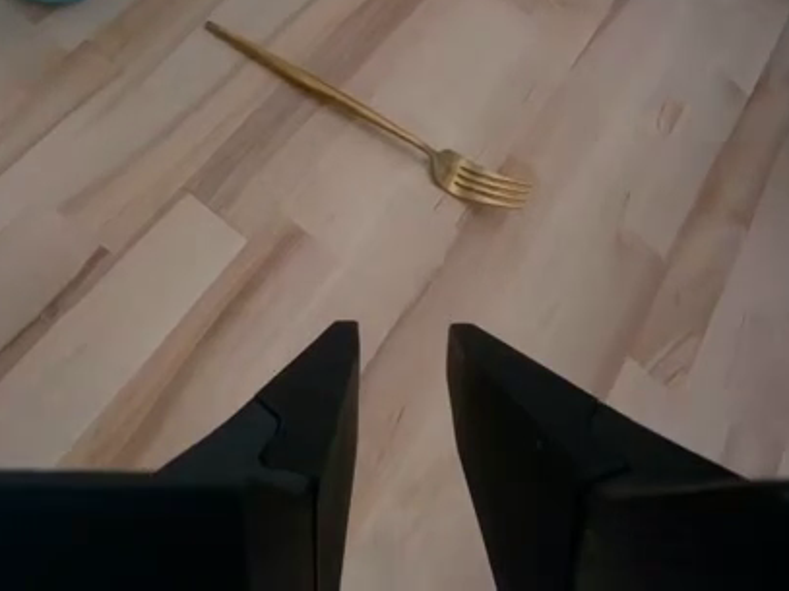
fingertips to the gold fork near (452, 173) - 29 centimetres
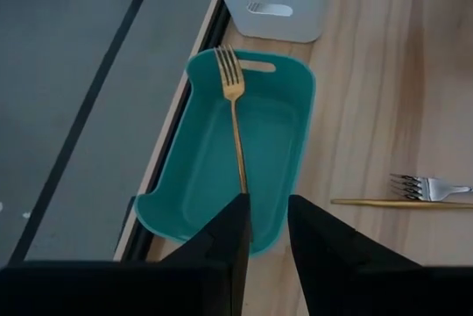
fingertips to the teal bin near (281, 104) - 26 centimetres
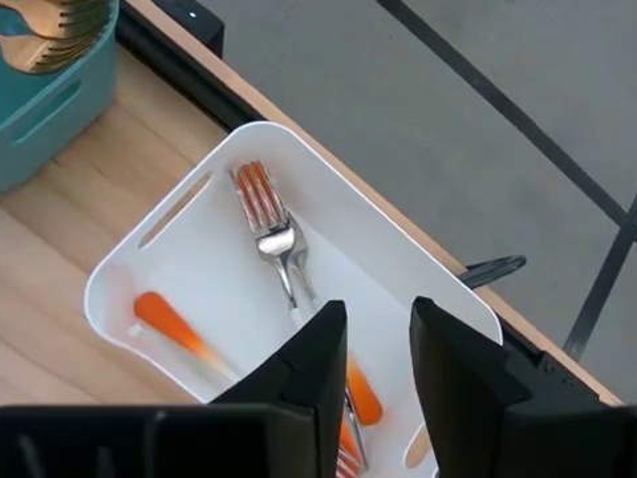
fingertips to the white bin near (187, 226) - 20 centimetres
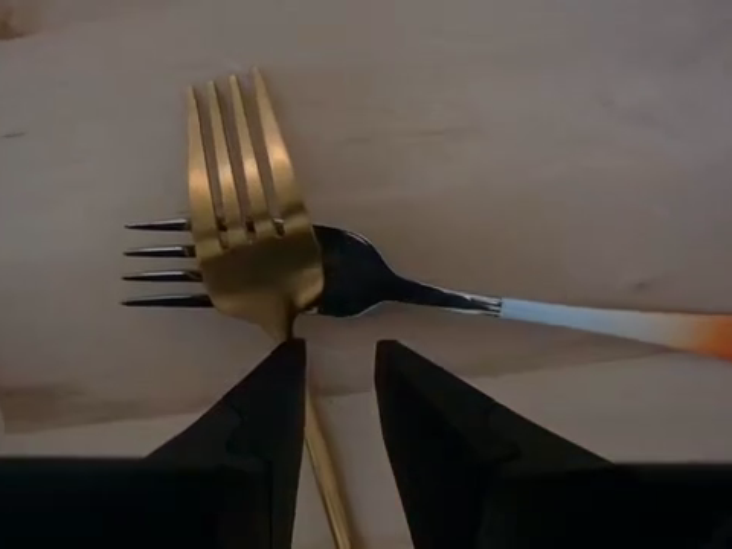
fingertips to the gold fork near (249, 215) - 4 centimetres
